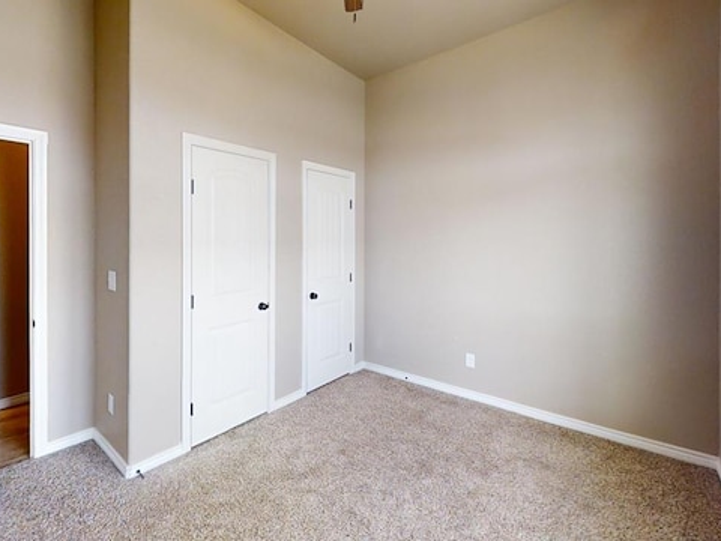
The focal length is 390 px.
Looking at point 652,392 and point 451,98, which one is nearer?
point 652,392

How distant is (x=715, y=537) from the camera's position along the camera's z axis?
5.92ft

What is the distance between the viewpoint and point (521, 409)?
10.4ft

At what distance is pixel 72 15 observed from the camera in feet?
8.61

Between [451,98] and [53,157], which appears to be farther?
[451,98]

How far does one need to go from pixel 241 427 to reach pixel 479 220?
2.58 meters

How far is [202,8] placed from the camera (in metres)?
2.65

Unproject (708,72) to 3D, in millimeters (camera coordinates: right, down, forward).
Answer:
(2124, -1204, 2309)

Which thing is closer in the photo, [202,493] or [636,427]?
[202,493]

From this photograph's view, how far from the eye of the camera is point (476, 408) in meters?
3.29

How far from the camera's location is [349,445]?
2.71m

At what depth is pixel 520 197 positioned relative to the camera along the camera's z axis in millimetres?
3112

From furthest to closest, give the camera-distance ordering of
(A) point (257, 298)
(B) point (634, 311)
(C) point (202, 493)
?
(A) point (257, 298)
(B) point (634, 311)
(C) point (202, 493)

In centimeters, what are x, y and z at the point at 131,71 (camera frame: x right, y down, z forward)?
(-136, -118, 232)

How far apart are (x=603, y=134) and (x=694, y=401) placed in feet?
6.14

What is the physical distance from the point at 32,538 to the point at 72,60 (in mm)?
2812

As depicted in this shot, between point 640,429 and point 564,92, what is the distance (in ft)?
8.14

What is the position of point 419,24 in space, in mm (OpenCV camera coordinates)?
(487, -1995, 3125)

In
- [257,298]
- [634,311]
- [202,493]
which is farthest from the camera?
[257,298]

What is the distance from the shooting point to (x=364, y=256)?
423 cm

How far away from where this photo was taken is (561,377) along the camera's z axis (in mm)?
2956

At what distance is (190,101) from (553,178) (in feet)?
8.80

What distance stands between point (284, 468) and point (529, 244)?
242 cm
